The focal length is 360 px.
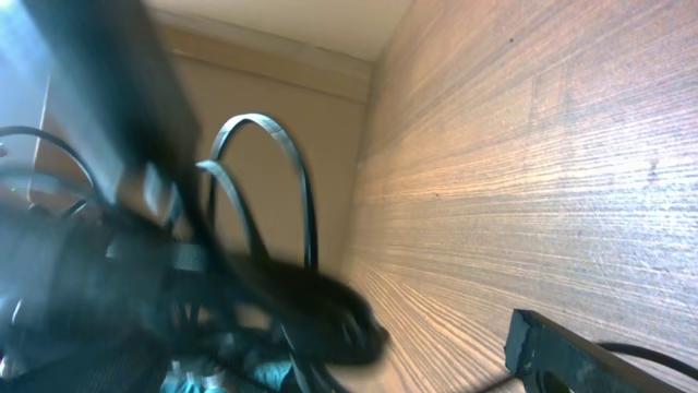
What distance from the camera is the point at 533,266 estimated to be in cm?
26.5

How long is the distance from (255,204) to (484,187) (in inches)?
24.33

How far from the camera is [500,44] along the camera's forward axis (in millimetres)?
360

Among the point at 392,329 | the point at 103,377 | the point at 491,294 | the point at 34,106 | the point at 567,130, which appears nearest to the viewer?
the point at 103,377

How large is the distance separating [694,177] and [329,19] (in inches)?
28.48

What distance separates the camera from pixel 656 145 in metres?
0.19

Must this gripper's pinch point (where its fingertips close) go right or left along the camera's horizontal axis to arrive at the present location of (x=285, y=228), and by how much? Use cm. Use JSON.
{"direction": "left", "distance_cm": 14.5}

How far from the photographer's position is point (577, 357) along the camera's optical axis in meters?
0.07

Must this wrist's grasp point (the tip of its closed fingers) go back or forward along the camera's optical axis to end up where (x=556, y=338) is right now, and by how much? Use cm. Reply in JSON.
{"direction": "back", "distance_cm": 1.9}

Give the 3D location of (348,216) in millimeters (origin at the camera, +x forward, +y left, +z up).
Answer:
(886, -8, -52)

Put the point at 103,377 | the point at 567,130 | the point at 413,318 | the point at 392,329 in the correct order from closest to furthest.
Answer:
the point at 103,377, the point at 567,130, the point at 413,318, the point at 392,329

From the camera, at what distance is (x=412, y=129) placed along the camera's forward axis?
559mm

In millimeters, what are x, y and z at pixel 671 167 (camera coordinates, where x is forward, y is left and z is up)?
(184, -172, 15)

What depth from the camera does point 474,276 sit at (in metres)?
0.34

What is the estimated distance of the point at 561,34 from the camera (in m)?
0.28

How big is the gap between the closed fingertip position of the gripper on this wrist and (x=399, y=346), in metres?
0.41

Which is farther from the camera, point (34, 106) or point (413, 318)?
point (34, 106)

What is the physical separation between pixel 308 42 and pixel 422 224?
23.94 inches

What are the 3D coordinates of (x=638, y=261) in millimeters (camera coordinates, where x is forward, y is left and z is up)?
(192, -161, -36)

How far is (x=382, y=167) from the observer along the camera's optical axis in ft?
2.23

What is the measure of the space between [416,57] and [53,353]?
604 mm

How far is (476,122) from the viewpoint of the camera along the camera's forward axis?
0.38 meters

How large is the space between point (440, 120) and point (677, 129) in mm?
297

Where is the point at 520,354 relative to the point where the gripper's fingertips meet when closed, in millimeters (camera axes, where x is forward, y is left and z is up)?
(-4, -46, -6)

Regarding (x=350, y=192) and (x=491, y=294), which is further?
(x=350, y=192)

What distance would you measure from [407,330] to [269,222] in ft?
1.61

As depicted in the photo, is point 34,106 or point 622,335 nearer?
point 622,335
